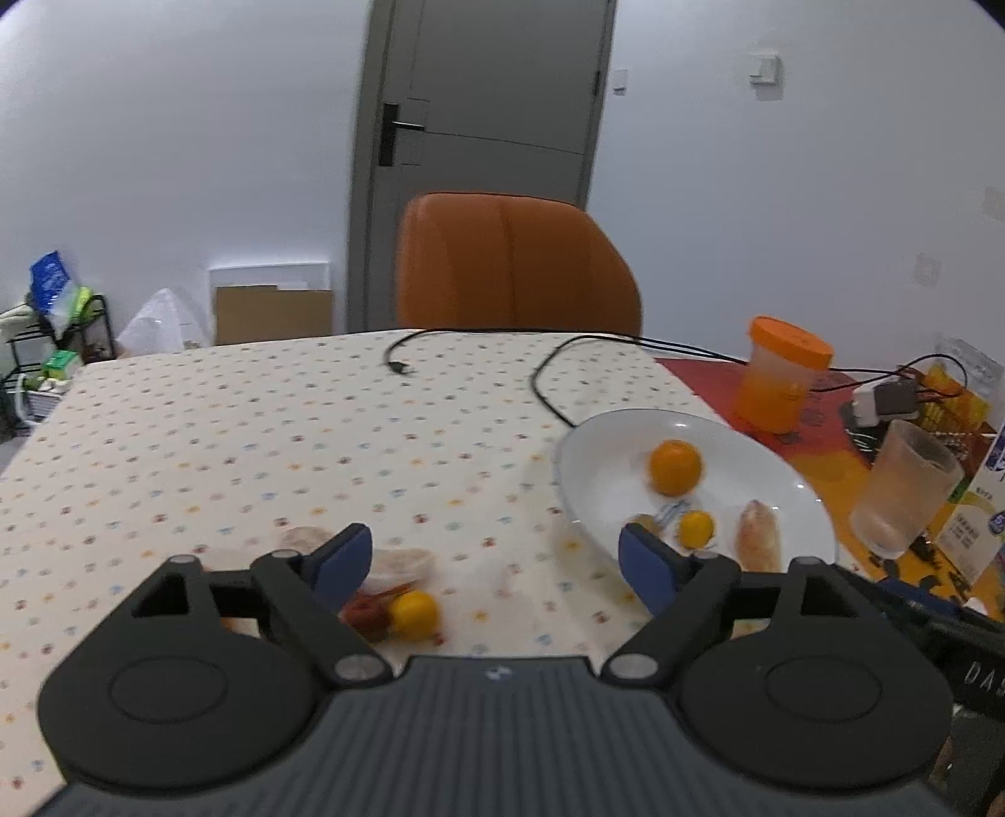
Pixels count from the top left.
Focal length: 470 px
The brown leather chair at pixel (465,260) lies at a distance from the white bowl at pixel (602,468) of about 42.8 cm.
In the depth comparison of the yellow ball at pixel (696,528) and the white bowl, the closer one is the yellow ball.
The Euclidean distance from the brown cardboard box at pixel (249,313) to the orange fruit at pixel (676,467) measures 158.7 cm.
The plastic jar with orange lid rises 10.3 cm from the table.
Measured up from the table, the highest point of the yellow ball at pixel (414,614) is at 1.9 cm.
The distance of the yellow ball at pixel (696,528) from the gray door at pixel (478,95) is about 163.7 cm.
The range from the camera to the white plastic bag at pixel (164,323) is 124.1 cm.
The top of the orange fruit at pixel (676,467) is 4.1 cm above the table.
